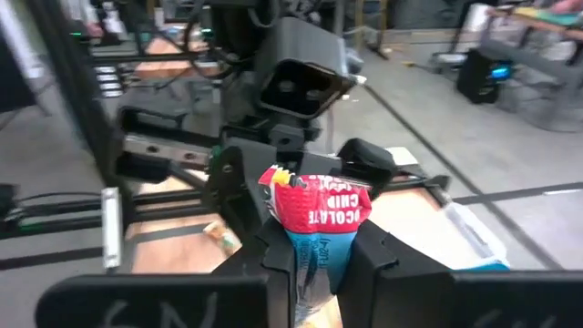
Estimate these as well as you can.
> Estimate the camera's range to point [271, 144].
~0.18 metres
> Estimate the camera's range to point [533, 137].
~2.65 metres
> Estimate the camera's range to point [557, 79].
~2.83 metres
> Estimate the camera's range to point [400, 115].
~2.95 metres
> Estimate the camera's range to point [477, 51].
~3.13 metres
> Estimate the camera's range to point [20, 137].
~2.46 metres
